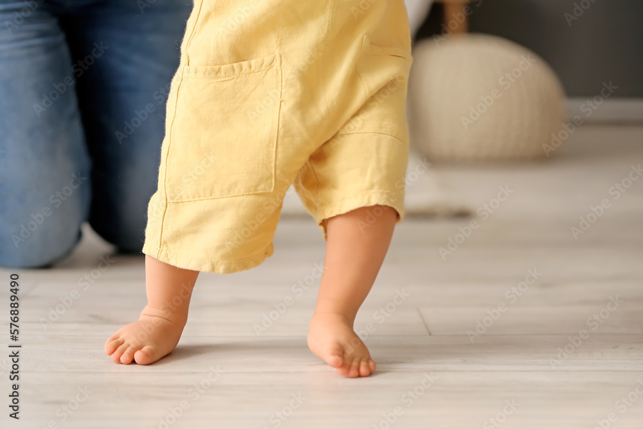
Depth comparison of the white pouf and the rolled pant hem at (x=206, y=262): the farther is the white pouf.
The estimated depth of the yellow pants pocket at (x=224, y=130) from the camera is 115 cm.
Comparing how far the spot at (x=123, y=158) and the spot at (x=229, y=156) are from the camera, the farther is the spot at (x=123, y=158).
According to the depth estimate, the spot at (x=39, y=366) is 114 cm from the camera.
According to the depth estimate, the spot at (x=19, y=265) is 153 cm from the camera.
